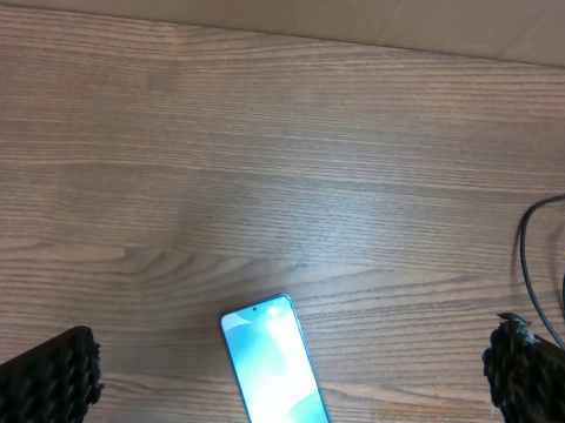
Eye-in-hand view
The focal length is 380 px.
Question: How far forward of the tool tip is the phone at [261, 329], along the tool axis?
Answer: 22.3 cm.

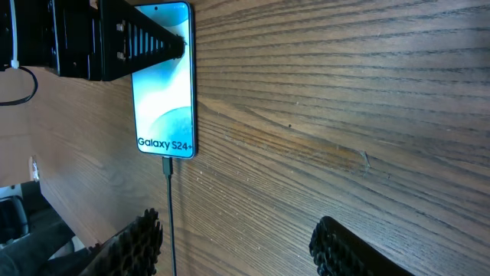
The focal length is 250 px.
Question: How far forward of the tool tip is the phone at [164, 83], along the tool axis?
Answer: 19.5 cm.

